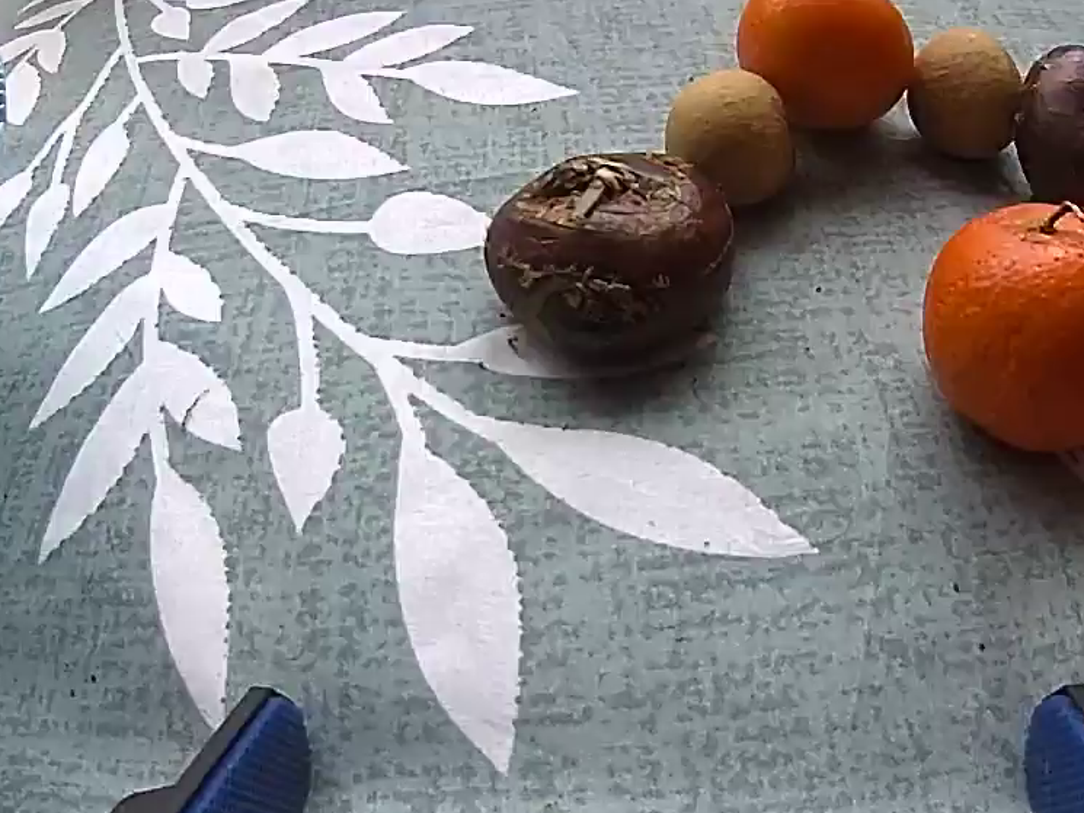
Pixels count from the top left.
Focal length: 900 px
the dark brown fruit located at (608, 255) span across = 4.0cm.
